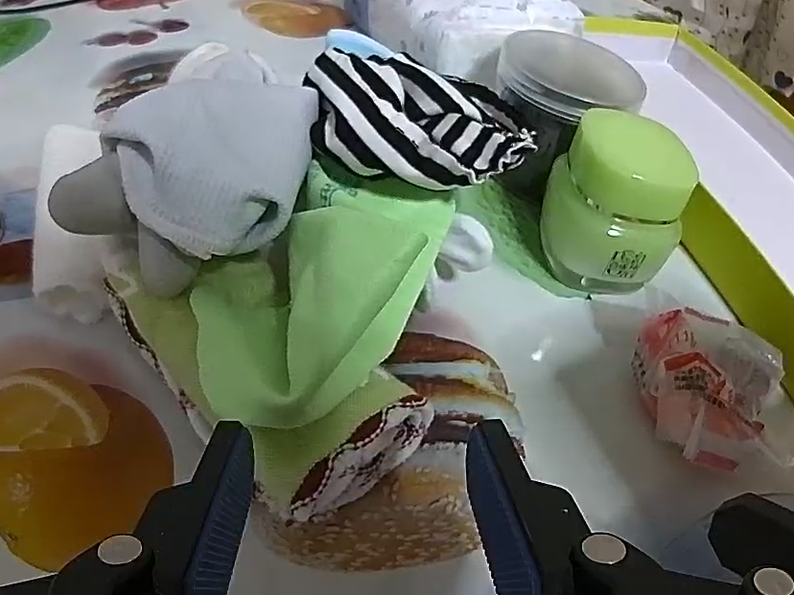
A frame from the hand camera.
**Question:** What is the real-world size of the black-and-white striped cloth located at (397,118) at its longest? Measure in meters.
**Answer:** 0.071

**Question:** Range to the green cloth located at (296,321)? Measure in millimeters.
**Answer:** 135

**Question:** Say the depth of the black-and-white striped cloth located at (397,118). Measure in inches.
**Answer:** 7.0

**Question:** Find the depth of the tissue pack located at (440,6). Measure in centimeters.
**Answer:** 26.9

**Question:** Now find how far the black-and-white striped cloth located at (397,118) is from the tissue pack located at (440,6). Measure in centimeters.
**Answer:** 13.0

